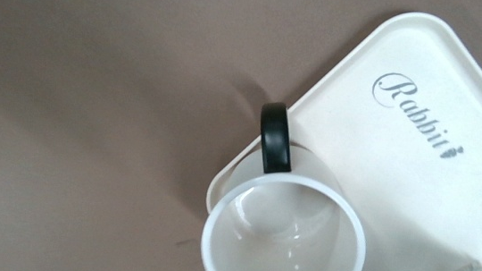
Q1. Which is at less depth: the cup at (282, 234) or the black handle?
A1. the black handle

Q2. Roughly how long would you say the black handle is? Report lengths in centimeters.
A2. 4.0 cm

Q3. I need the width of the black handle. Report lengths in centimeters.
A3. 1.5 cm

